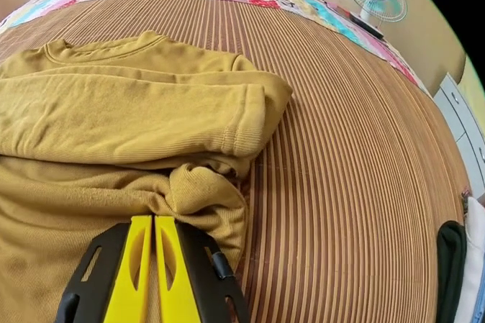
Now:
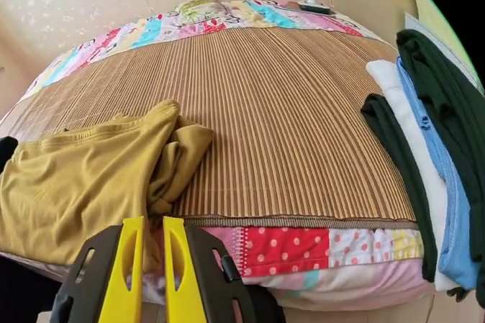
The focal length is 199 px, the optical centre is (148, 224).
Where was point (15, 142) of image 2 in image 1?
out of view
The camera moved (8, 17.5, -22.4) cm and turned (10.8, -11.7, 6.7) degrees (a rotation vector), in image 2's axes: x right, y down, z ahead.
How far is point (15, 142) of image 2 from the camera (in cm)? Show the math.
In image 1: out of view, so can't triangulate
Estimated depth ≈ 64.4 cm
